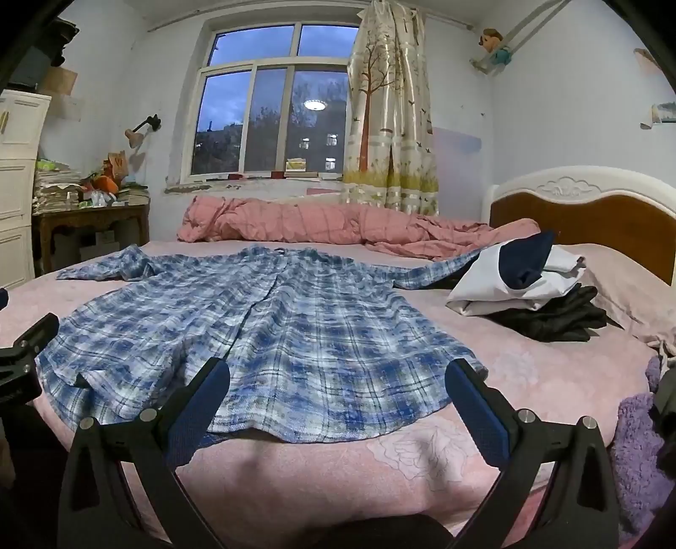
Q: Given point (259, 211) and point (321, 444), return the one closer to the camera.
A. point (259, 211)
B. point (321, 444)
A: B.
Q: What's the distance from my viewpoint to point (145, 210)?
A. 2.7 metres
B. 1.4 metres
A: B.
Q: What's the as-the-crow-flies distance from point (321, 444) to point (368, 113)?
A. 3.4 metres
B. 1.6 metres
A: B.
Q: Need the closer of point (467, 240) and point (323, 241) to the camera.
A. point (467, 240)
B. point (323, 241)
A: A.
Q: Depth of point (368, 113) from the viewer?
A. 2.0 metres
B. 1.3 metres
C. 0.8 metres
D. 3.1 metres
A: B.
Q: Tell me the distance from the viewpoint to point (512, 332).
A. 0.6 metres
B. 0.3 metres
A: B.
